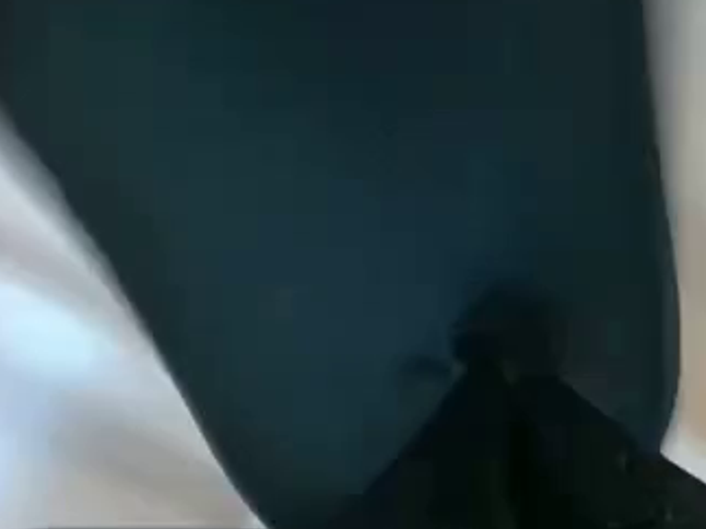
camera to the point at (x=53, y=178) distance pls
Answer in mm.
128
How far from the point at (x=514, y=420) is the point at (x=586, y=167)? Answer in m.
0.055
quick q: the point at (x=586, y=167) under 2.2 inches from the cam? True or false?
false
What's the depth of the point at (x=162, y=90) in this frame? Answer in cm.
12.1
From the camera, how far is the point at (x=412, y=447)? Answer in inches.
2.9
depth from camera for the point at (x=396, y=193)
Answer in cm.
12.6
